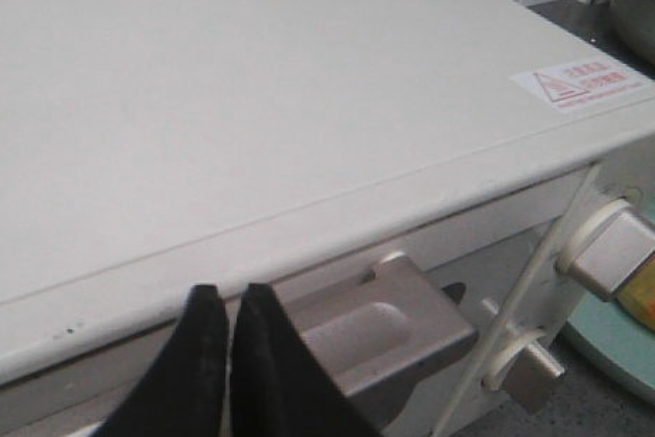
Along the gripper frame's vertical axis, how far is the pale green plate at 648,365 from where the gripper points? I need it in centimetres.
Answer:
down: 19.0
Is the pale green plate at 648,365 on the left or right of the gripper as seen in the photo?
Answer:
right
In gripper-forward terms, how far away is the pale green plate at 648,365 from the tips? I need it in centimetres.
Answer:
23.0
